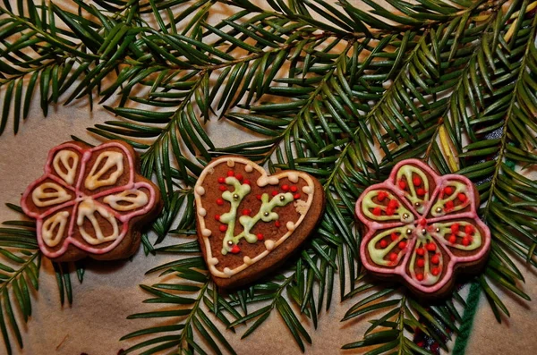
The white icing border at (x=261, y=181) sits forty-one centimetres from the camera.
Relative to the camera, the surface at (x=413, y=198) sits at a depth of forty centimetres.
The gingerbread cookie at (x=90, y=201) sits forty-two centimetres from the camera.
